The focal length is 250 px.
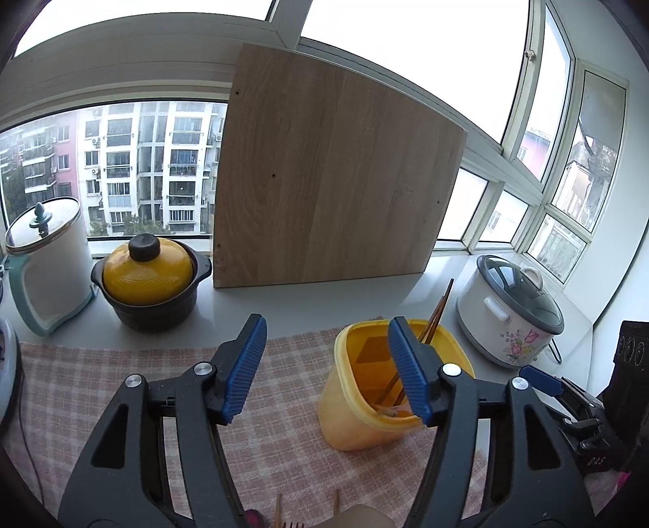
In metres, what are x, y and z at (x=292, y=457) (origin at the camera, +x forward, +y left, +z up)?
(0.217, 0.038, -0.231)

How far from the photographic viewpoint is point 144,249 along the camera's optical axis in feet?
0.90

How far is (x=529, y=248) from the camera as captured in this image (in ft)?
4.19

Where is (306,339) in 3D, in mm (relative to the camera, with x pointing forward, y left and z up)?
(383, 31, -131)

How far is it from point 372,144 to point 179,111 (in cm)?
36.7

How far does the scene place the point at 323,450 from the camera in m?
0.23

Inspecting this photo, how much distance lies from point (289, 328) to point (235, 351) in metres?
0.32

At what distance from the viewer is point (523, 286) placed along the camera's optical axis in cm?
41.7

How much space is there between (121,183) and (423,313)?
0.70 m

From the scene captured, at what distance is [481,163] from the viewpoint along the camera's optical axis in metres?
0.65

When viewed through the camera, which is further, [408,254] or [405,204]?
[408,254]

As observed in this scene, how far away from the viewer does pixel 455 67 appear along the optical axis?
0.50 m

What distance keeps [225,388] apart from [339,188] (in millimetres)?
412

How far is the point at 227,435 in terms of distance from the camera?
21.9cm

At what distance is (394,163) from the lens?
46.6 cm

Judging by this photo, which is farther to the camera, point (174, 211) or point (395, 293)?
point (395, 293)

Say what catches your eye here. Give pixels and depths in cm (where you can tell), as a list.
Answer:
- wooden board (333,179): 42.6 cm
- yellow-lidded black pot (148,280): 26.8 cm
- white canister (49,264)

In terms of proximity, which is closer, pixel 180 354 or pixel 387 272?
pixel 180 354
